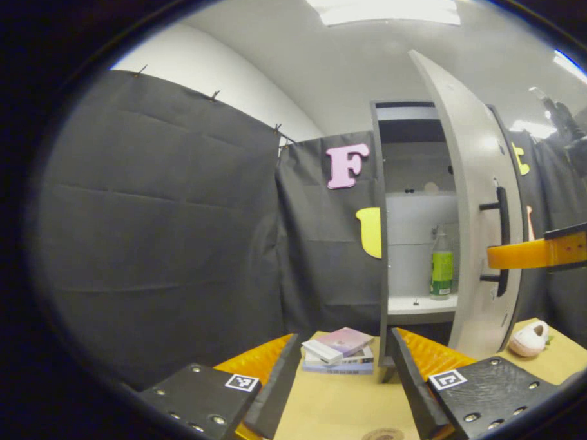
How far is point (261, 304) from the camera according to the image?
1198 millimetres

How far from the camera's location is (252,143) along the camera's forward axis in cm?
133.7

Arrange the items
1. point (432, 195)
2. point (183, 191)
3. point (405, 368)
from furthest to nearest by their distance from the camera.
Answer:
1. point (183, 191)
2. point (432, 195)
3. point (405, 368)

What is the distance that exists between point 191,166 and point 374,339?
132.9cm

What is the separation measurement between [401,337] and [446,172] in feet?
2.459

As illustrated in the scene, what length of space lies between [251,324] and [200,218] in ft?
2.471

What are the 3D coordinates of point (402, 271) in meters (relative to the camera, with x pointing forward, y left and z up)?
(0.643, -0.384, -0.213)

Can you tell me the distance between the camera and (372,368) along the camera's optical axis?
58.0cm

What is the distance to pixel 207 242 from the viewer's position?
1014 millimetres

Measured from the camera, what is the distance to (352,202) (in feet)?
3.819

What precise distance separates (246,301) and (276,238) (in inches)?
20.11

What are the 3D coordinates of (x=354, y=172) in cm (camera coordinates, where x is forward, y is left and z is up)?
(124.6, -37.7, 35.1)

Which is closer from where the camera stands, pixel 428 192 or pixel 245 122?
pixel 428 192

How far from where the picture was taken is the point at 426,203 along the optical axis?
0.623 m

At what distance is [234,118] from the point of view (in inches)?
47.39

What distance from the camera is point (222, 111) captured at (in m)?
1.126

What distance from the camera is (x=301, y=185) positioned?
1.327 meters

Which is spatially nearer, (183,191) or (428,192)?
(428,192)

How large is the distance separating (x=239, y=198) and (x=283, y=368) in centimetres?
119.1

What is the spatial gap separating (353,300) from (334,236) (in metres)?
0.452

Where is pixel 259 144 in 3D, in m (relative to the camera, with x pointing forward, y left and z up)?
(1.396, 0.264, 0.611)

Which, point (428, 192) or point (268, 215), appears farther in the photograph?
point (268, 215)

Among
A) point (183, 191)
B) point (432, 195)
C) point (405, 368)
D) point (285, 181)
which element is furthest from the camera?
point (285, 181)
